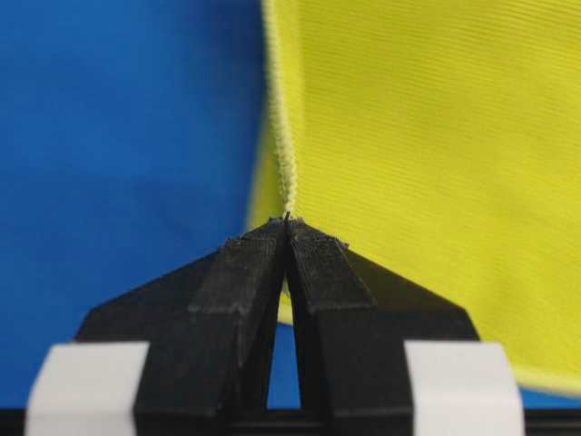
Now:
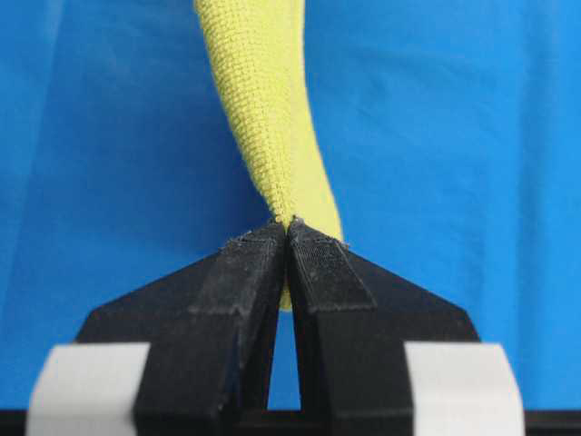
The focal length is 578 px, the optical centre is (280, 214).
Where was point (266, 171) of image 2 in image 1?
moved
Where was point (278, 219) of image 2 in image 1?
moved
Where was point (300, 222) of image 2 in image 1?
moved
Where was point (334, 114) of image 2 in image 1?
out of view
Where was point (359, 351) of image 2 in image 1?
on the gripper
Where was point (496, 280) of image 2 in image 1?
out of view
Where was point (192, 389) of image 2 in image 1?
on the gripper
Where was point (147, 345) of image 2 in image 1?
on the gripper
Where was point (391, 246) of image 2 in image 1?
out of view
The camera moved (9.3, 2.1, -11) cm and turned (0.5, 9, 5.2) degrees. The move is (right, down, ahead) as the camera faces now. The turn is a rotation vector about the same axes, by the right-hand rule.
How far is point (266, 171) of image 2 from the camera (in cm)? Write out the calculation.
Match in image 1: it moved, so can't triangulate
Depth by eye ≈ 15.7 cm
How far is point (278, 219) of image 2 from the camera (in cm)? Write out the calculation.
Match in image 1: it moved, so can't triangulate
Depth by eye ≈ 15.5 cm
